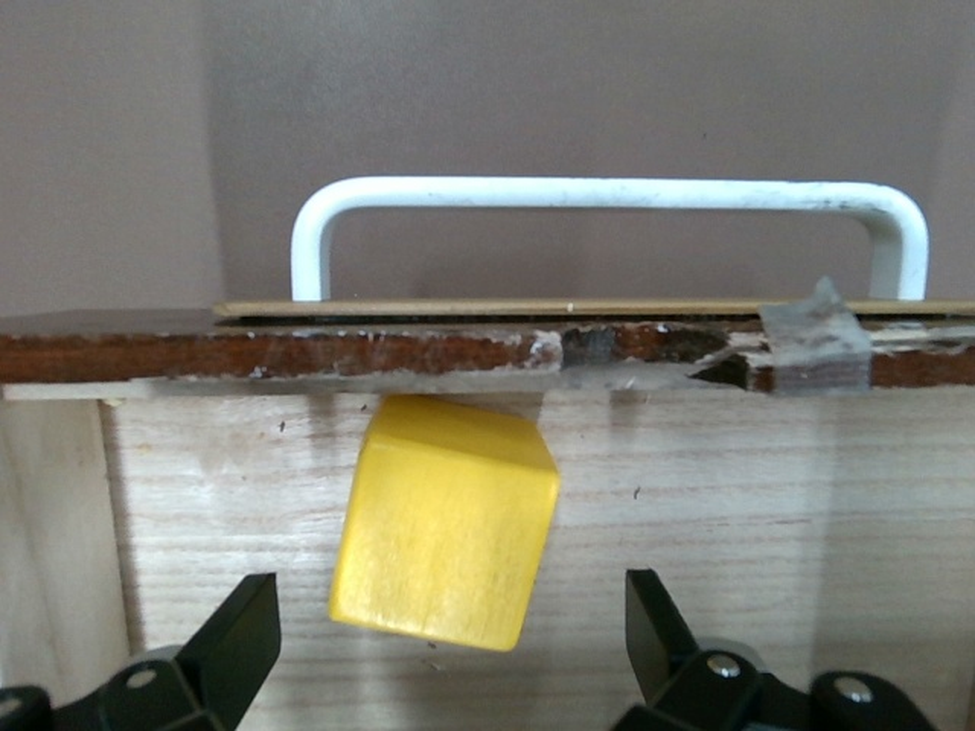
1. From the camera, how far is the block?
I'd say 5.5 inches.
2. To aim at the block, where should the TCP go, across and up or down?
Approximately 0.0 inches left and 1.0 inches up.
